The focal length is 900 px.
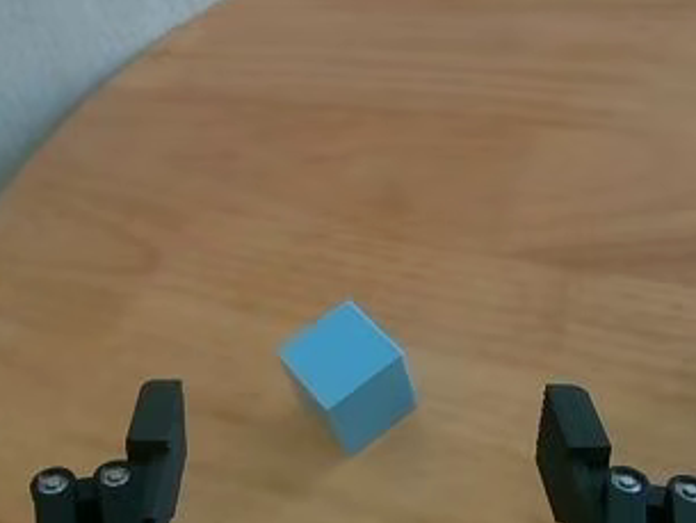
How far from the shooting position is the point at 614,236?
0.334 m

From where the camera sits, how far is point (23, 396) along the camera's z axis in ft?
1.136

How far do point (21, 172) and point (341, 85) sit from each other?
0.550 feet

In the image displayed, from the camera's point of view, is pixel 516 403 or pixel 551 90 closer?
pixel 516 403

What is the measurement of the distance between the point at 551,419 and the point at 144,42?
39.0 cm

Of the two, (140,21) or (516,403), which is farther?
(140,21)

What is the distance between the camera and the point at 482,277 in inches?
13.21

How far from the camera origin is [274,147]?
413 millimetres

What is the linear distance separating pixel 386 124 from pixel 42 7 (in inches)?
7.68

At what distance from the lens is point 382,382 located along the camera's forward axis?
285 millimetres

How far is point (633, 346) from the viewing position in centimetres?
30.3

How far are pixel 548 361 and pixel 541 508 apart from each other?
5.2 centimetres

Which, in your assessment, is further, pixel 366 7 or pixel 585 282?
pixel 366 7

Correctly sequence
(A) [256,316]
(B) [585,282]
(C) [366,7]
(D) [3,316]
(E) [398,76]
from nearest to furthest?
(B) [585,282] < (A) [256,316] < (D) [3,316] < (E) [398,76] < (C) [366,7]

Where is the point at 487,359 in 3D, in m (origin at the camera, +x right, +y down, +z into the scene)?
(0.047, 0.033, 0.312)

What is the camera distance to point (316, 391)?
0.281 meters

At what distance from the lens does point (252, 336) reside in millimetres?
341

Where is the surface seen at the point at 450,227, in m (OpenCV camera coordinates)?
(0.040, -0.014, 0.356)

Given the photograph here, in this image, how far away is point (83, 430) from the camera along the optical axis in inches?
12.94

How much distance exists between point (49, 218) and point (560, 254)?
234mm

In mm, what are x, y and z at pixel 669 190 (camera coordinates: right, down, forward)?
(122, -27, 343)

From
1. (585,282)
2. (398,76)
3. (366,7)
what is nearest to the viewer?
(585,282)

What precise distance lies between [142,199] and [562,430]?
0.284 meters
